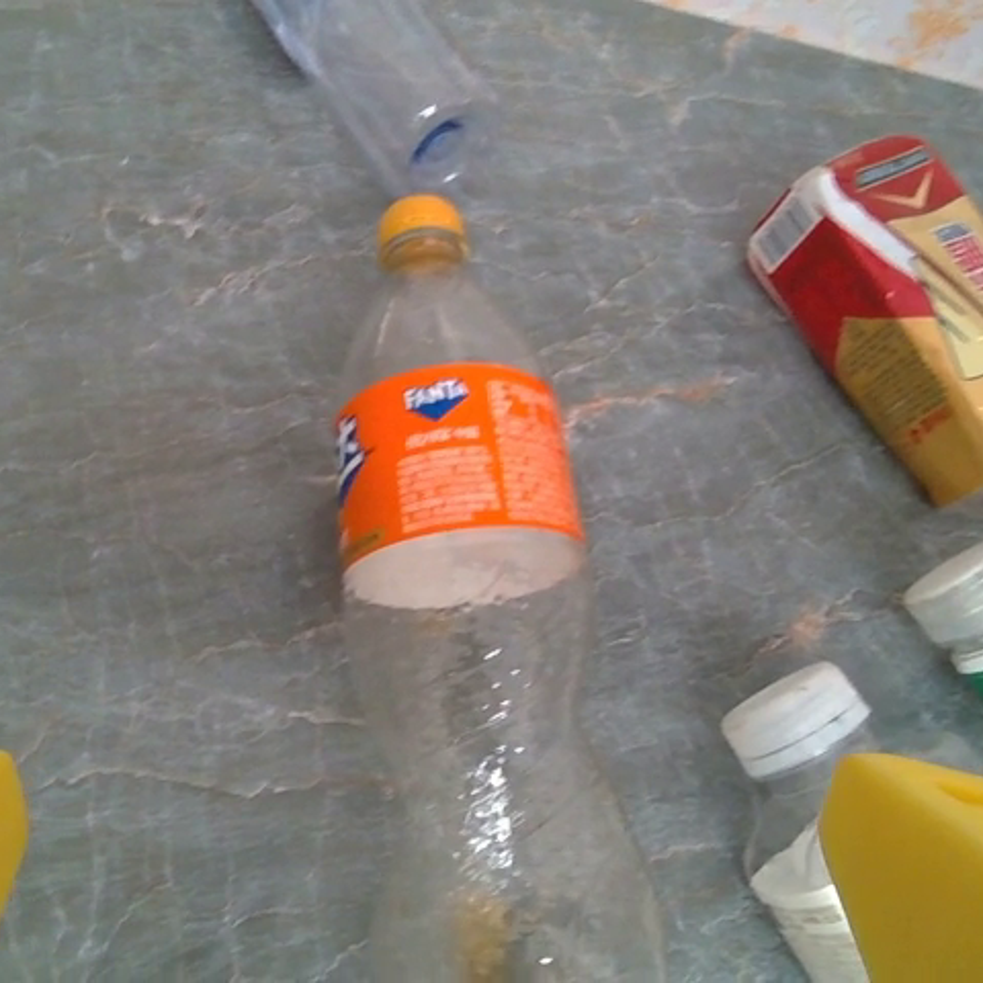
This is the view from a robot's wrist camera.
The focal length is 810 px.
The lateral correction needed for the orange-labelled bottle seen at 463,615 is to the right.
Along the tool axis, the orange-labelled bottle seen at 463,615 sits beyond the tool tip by 0.10 m.
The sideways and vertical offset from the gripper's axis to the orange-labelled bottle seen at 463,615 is 0.01 m right and 0.04 m down.
